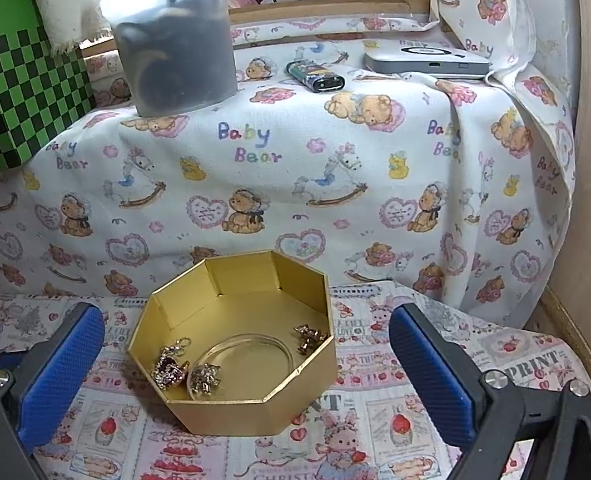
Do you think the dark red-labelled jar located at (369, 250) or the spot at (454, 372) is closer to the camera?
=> I can't find the dark red-labelled jar in this picture.
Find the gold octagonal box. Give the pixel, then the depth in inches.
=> (242, 414), 6 inches
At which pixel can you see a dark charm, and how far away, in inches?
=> (171, 370), 8 inches
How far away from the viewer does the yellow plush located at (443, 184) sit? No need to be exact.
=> I'd need a view that shows the yellow plush, and this one doesn't.
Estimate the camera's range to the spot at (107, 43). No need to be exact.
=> 10 inches
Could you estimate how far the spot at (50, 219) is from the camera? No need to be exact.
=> 9 inches
